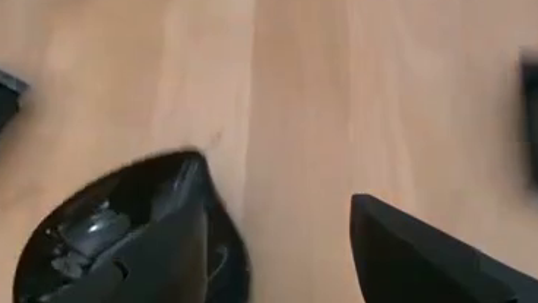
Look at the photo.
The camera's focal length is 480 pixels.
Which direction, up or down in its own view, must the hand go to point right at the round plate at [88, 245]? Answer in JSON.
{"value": "down"}

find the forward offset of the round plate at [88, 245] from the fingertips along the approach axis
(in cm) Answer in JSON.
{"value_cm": 5.7}

